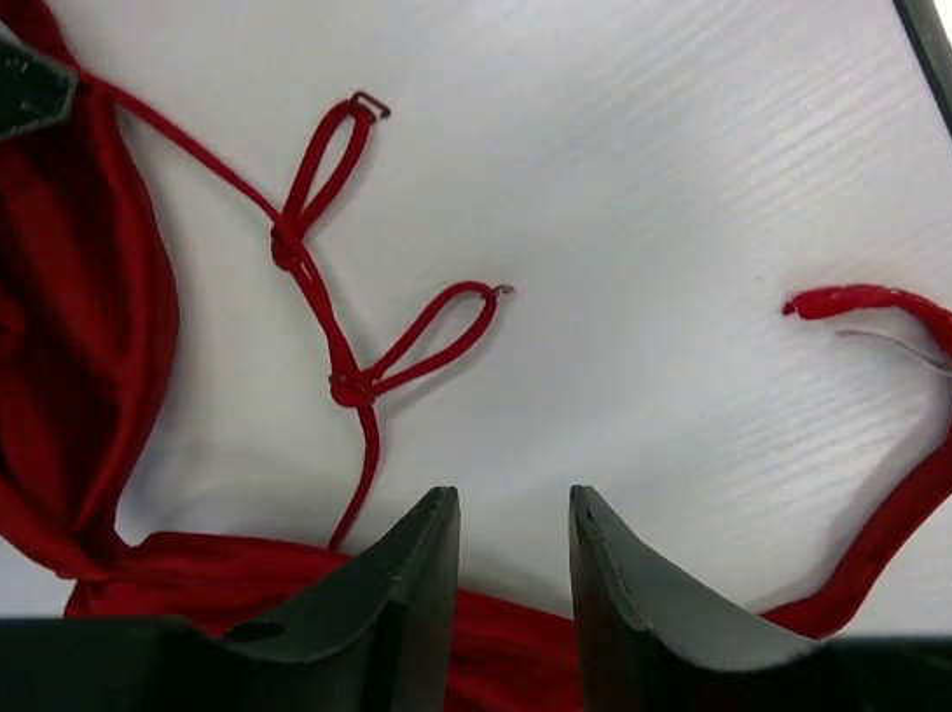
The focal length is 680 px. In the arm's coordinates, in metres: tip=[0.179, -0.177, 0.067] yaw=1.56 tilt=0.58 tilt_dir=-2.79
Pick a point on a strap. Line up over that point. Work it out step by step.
Strap: at (820, 615)
Spot straight below the gripper: (560, 422)
Gap right in the picture: about 0.079 m
Gap up in the picture: about -0.053 m
Picture right, in the arm's axes = (cos(yaw), sin(yaw)) = (cos(1.56), sin(1.56)) = (0.011, 1.000)
Picture up, in the arm's axes = (-sin(yaw), cos(yaw)) = (-1.000, 0.011)
Move = gap right * picture right + gap up * picture up = 0.079 * (0.011, 1.000) + (-0.053) * (-1.000, 0.011) = (0.054, 0.078) m
Goal = tip + move = (0.179, -0.177) + (0.054, 0.078) = (0.233, -0.099) m
Distance to move = sqrt(0.054^2 + 0.078^2) = 0.095 m
Already lined up (within 0.02 m)? 0.095 >= 0.02, so no
